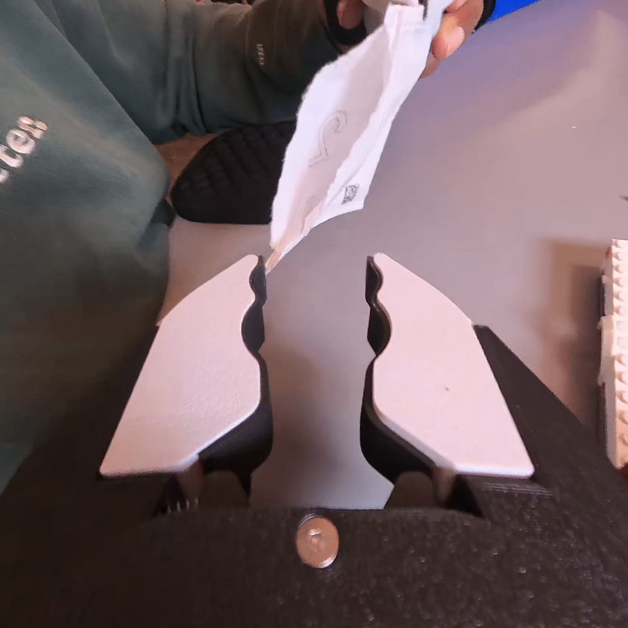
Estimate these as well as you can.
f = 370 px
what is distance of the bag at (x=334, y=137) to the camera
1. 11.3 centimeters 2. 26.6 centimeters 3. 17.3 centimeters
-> 1.
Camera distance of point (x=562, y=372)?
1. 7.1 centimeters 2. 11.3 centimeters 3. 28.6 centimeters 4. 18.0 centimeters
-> 4.
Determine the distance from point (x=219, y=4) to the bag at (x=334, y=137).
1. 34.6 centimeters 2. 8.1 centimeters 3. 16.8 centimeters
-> 1.
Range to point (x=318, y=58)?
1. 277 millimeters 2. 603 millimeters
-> 1.
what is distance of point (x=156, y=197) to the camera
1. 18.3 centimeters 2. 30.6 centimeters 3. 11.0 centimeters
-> 2.
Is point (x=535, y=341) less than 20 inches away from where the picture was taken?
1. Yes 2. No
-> 1.
